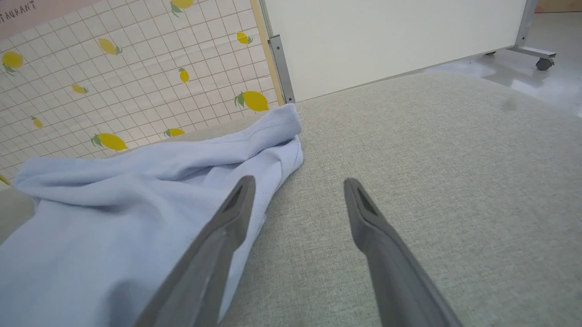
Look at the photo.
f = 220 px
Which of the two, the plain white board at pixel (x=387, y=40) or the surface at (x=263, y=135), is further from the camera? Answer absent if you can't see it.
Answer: the plain white board at pixel (x=387, y=40)
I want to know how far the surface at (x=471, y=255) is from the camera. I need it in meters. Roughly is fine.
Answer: about 0.13 meters
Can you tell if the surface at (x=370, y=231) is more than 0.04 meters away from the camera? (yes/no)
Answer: yes
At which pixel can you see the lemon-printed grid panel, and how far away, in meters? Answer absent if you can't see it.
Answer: (x=113, y=67), 0.71 meters
